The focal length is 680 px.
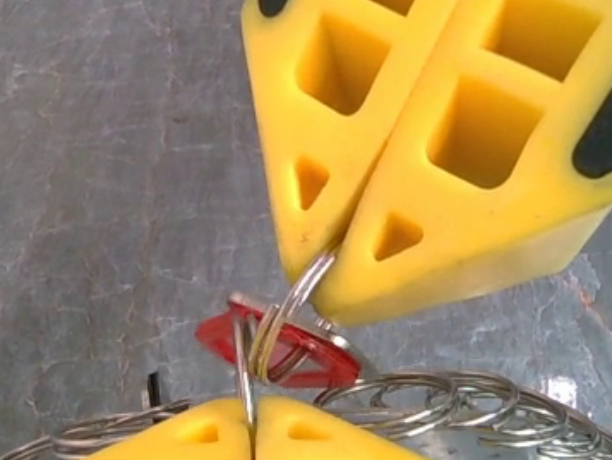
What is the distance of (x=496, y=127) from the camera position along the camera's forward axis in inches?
3.20

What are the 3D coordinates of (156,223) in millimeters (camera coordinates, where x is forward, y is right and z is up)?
(327, -73, 3)

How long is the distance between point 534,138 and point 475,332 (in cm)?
24.7

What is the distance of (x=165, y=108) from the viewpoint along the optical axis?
1.204ft

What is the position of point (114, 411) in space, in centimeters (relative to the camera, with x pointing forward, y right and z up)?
(27.7, -7.9, -7.4)

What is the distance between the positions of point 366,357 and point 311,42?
0.229m

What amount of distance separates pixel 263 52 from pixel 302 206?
20mm

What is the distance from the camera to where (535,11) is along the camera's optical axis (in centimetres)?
7.6

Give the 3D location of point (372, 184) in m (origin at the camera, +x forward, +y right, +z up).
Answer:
(0.081, 0.008, 0.005)

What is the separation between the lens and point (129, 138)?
354 mm

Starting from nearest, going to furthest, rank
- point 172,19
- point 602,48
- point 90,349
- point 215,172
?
1. point 602,48
2. point 90,349
3. point 215,172
4. point 172,19

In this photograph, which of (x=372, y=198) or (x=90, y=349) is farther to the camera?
(x=90, y=349)

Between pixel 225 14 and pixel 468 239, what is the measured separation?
1.210ft

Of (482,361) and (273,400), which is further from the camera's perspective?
(482,361)

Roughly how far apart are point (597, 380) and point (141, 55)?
0.289 metres

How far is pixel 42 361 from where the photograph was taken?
0.285 meters

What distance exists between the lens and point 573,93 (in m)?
0.073

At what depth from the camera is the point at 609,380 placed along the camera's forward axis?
304 mm

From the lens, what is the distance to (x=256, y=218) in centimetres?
33.3

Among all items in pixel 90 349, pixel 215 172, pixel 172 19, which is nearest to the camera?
pixel 90 349

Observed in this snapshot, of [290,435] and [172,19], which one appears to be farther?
[172,19]

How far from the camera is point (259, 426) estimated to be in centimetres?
8.2
